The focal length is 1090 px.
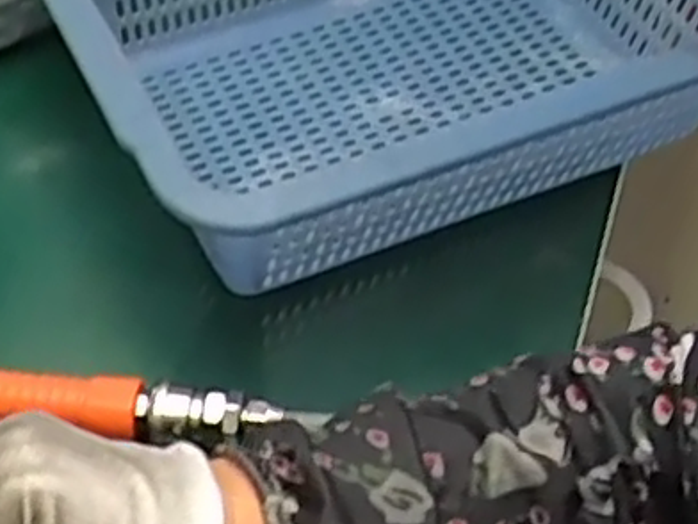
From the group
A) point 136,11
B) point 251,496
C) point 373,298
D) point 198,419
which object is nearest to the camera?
point 251,496

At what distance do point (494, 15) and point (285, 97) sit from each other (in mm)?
136

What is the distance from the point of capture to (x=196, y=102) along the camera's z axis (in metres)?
0.55

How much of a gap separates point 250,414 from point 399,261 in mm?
118

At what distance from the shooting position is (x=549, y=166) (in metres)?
0.50

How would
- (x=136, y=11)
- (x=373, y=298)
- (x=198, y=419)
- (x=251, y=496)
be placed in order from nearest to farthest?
(x=251, y=496)
(x=198, y=419)
(x=373, y=298)
(x=136, y=11)

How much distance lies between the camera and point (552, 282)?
0.50m

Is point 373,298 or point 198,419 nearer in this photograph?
point 198,419

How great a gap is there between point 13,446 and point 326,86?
0.31m

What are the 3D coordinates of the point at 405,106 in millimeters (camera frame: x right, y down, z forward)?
(27, -79, 567)

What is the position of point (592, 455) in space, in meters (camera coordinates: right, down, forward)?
(0.076, 0.061, 0.352)

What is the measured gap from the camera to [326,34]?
1.952 feet

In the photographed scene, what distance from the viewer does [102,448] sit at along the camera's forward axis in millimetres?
329

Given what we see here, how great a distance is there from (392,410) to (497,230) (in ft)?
0.55

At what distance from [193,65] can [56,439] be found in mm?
295

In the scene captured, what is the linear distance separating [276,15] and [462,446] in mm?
315

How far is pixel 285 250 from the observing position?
446 millimetres

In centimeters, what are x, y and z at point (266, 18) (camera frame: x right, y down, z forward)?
(-4.5, -13.0, 58.9)

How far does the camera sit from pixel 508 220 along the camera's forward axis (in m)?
0.51

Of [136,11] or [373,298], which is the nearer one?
[373,298]

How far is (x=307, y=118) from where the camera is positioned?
0.55 meters

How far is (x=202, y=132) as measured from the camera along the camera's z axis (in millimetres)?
540
